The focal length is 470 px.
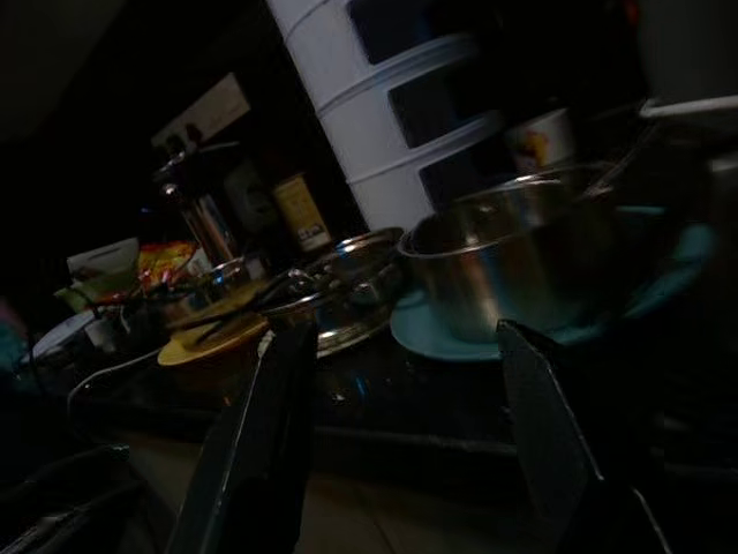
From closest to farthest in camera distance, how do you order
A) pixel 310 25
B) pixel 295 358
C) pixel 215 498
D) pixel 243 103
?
1. pixel 215 498
2. pixel 295 358
3. pixel 310 25
4. pixel 243 103

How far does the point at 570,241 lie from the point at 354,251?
11.24 inches

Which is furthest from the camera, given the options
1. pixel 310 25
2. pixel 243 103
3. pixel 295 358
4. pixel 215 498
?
pixel 243 103

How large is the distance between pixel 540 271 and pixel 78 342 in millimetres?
858

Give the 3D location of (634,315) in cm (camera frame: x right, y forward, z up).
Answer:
(13.2, 23.0, -2.2)

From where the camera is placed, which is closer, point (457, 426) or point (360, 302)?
point (457, 426)

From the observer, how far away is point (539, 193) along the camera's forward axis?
343mm

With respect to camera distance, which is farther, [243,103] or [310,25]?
[243,103]

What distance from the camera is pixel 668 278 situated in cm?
24.2

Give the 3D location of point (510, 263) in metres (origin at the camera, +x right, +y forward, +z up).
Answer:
(0.076, 0.249, 0.004)

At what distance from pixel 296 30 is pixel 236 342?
1.289ft

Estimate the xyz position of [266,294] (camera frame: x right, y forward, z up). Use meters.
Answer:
(-0.098, 0.455, -0.023)

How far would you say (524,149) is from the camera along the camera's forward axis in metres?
0.628

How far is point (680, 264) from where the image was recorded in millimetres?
246

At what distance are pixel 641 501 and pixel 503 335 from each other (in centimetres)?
4.9

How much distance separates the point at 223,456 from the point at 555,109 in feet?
2.457

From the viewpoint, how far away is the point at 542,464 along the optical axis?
0.270 feet

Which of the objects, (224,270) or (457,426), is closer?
(457,426)

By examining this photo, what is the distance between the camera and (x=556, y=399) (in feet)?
0.263

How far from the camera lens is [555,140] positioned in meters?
0.608

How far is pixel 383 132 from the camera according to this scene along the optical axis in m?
0.582

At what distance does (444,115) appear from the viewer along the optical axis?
0.583 m

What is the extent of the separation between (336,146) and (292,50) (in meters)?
0.135
